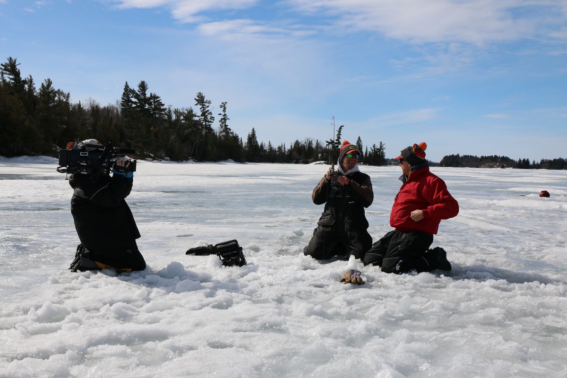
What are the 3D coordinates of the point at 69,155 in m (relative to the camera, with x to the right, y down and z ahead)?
(-1.99, -0.31, 3.50)

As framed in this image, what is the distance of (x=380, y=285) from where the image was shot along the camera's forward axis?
369 centimetres

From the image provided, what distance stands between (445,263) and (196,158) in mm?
59123

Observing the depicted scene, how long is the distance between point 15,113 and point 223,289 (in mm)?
38413

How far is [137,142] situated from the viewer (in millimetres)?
48844

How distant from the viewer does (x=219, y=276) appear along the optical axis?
151 inches

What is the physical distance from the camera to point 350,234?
183 inches

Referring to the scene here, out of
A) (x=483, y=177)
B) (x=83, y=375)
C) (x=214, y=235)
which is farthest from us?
(x=483, y=177)

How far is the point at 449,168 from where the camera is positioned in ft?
238

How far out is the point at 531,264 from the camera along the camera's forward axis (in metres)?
4.63

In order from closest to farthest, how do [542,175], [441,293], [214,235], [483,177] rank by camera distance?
[441,293]
[214,235]
[483,177]
[542,175]

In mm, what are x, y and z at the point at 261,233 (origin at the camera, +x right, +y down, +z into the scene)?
(-378, 744, 6324)

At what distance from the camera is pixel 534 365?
7.41ft

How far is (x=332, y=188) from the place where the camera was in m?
4.70

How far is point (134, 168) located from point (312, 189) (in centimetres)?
1160

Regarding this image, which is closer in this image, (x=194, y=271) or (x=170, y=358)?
(x=170, y=358)

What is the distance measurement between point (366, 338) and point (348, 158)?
247 cm

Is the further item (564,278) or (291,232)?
(291,232)

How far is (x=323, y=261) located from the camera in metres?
4.66

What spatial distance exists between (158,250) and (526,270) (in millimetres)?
4544

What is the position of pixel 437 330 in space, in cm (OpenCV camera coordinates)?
(112, 103, 274)

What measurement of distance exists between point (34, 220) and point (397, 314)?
6704mm

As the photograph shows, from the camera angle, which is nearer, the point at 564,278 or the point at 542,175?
the point at 564,278
